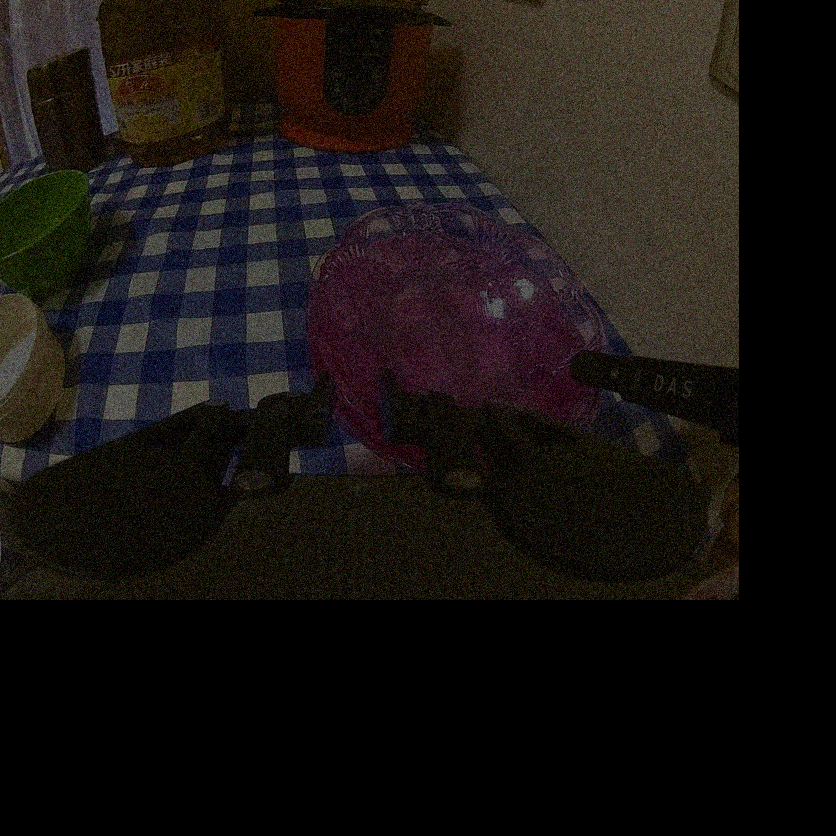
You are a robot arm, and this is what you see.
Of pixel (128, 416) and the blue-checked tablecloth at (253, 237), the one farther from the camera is the blue-checked tablecloth at (253, 237).
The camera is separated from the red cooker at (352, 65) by 34.2 centimetres.
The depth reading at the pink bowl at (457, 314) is 23.5 centimetres.
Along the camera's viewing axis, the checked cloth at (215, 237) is 31.3 centimetres out.
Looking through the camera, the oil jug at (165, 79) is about 30.7 centimetres away.
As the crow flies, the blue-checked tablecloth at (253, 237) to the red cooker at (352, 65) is 22.8 centimetres.
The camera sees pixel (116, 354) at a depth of 21.8 centimetres.
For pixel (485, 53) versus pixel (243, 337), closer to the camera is pixel (243, 337).
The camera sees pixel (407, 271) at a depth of 23.6 centimetres.
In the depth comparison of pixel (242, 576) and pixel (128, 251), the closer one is pixel (242, 576).
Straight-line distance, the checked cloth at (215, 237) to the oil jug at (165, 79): 21.9 centimetres.
